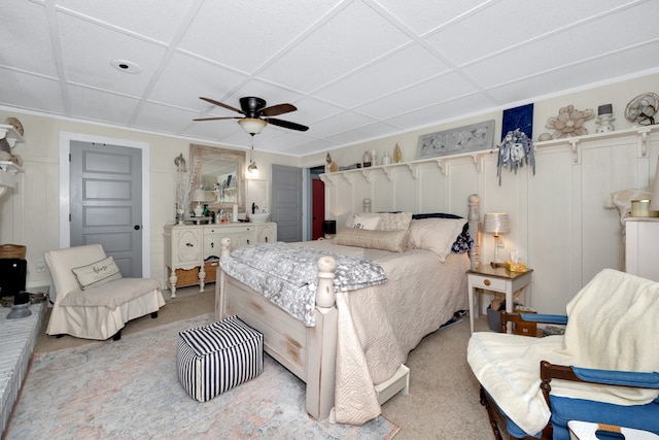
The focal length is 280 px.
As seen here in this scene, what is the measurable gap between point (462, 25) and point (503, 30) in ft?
0.95

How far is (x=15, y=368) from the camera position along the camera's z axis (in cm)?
179

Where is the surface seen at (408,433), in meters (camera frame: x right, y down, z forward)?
(0.44, 1.19, 1.58)

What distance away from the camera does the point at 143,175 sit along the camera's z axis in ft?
14.1

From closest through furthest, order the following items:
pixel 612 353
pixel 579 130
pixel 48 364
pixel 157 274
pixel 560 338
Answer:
pixel 612 353 < pixel 560 338 < pixel 48 364 < pixel 579 130 < pixel 157 274

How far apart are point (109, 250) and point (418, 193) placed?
14.7ft

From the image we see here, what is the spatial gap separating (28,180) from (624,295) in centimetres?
573

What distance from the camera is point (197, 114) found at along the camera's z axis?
352 centimetres

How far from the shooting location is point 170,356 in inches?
94.2

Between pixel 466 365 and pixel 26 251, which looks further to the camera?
pixel 26 251

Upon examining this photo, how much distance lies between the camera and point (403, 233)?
299 centimetres

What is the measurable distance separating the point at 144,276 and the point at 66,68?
9.71ft

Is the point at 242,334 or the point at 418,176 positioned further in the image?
the point at 418,176

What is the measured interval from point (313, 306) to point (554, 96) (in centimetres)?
314

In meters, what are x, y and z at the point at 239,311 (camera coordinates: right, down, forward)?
(-0.82, 0.83, 2.56)

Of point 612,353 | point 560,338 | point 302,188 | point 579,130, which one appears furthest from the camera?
point 302,188

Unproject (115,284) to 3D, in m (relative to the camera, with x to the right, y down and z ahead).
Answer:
(-2.23, 0.68, 2.95)

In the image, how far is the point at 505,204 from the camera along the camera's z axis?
125 inches

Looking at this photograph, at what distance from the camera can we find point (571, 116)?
2717 mm

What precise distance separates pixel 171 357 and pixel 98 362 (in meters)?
0.56

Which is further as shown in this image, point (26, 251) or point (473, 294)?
point (26, 251)

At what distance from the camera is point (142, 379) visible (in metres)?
2.06

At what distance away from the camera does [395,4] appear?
1639 mm
